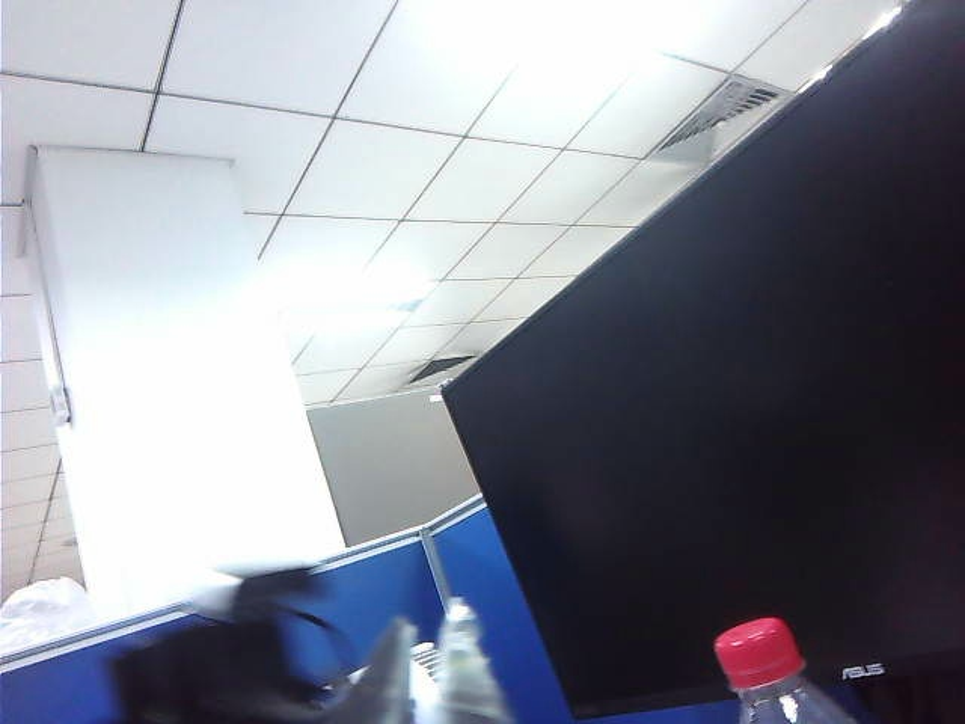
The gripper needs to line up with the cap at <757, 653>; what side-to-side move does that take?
right: 10cm
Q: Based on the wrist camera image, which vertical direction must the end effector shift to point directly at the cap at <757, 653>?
down
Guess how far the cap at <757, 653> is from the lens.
about 24cm
